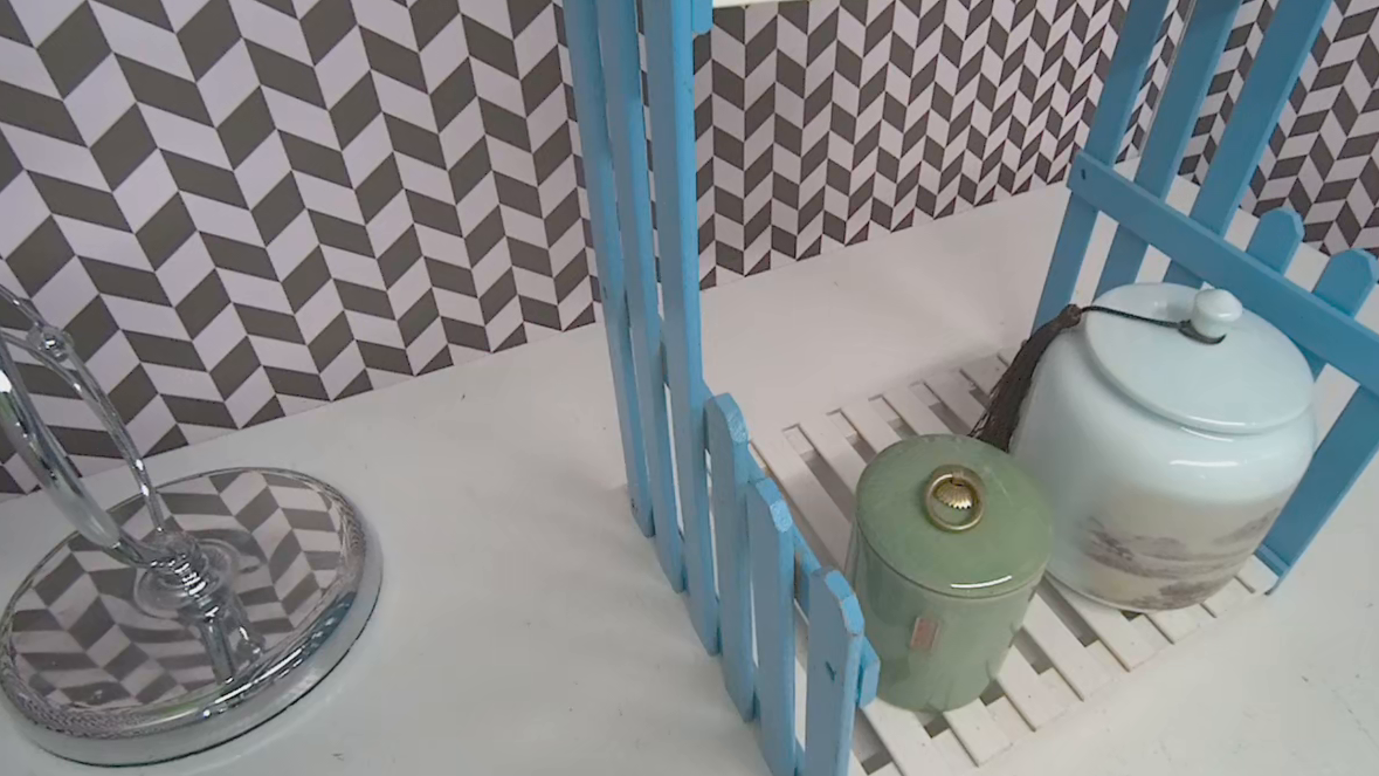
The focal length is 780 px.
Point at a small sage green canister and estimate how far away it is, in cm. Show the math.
Location: (956, 522)
Opposite edges: (850, 562), (1036, 584)
Size in the image = sqrt((1036 - 850)**2 + (584 - 562)**2) = 187 px
Real size ~ 7.3 cm
Depth = focal length * real size / size in the image = 780 * 7.3 / 187 = 30.4 cm
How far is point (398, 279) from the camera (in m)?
0.466
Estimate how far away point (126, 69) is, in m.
0.346
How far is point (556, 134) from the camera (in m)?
0.475
